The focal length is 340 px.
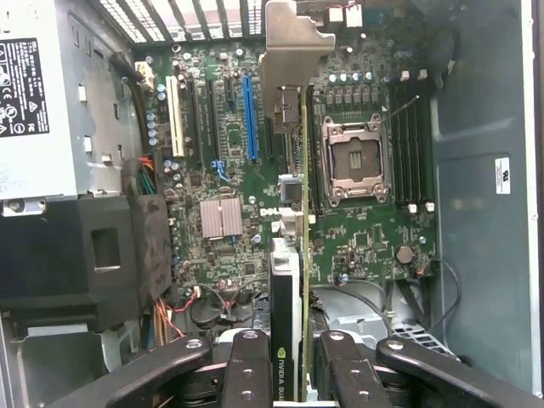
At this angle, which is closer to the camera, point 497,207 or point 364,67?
point 497,207

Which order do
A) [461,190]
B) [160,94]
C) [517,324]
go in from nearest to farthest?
[517,324] < [461,190] < [160,94]

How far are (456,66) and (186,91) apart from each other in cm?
28.2

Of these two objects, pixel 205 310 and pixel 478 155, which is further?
pixel 205 310

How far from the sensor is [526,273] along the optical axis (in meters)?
0.255

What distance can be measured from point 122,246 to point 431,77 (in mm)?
359

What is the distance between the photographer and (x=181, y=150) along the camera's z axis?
364mm

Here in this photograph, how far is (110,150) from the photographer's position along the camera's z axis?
295 mm

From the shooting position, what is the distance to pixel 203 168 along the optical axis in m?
0.377

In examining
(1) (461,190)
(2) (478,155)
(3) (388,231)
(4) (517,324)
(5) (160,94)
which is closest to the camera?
(4) (517,324)

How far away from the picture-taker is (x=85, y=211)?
232 mm

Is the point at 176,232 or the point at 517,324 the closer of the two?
the point at 517,324

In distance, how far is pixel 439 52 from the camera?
34.9 cm

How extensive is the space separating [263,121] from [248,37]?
0.304ft

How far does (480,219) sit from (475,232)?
15mm

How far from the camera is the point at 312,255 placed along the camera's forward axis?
0.389 metres

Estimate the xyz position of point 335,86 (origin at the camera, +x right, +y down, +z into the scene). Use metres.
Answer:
(0.072, -0.137, 0.376)

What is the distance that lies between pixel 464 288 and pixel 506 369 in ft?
0.264

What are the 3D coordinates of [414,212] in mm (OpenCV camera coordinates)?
(161, 5, 375)

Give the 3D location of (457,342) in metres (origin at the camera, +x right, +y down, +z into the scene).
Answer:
(0.207, 0.150, 0.368)

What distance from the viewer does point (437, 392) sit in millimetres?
88

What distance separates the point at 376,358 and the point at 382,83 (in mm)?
348

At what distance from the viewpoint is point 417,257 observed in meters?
0.393
